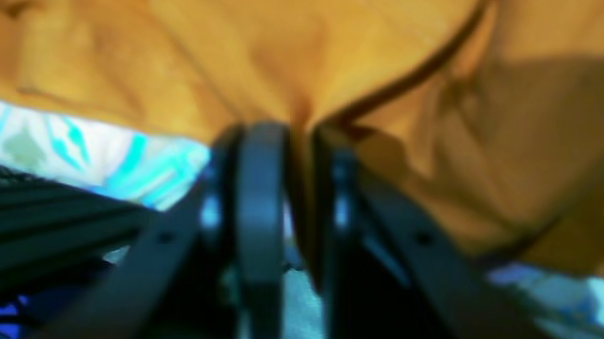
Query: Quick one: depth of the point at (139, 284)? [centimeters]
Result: 7.3
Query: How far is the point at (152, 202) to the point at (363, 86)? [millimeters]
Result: 84
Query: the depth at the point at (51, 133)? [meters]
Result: 0.175
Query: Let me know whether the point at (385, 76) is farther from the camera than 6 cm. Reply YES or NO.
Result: YES
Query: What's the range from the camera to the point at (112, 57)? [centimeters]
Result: 14.9
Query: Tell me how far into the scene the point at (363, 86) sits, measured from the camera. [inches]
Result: 5.3
